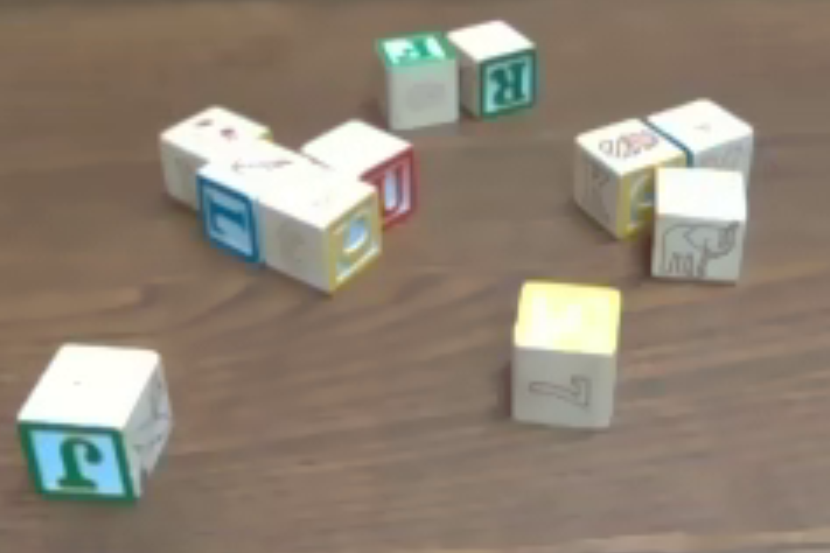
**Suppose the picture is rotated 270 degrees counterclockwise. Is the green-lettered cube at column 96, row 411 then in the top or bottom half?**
top

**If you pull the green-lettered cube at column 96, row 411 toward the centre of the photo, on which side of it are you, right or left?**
right

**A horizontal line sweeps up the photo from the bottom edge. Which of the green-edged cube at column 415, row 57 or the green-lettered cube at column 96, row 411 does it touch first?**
the green-lettered cube

